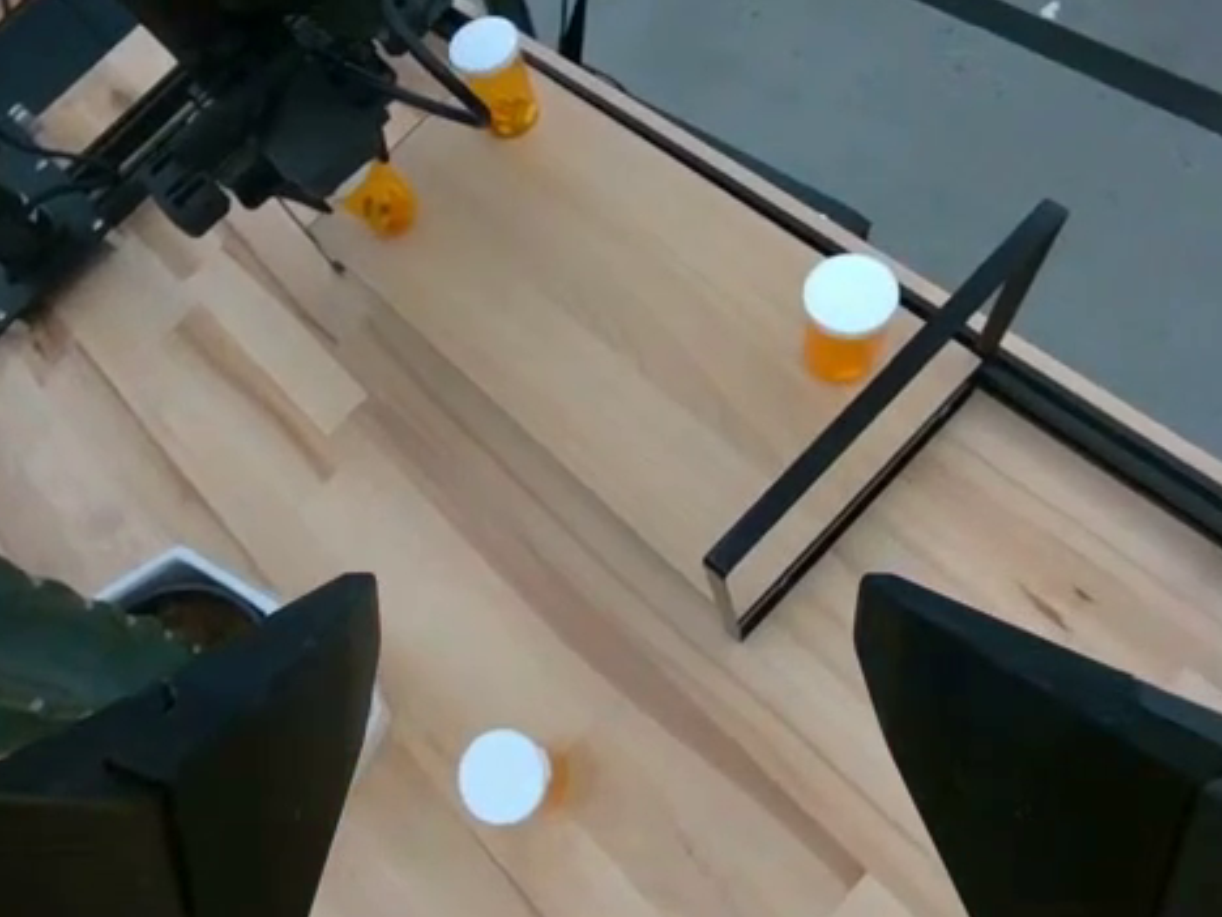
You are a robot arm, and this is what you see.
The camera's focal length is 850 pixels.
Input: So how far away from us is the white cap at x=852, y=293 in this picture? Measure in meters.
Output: 0.414 meters
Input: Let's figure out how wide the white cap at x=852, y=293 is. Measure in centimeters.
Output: 4.4 centimeters
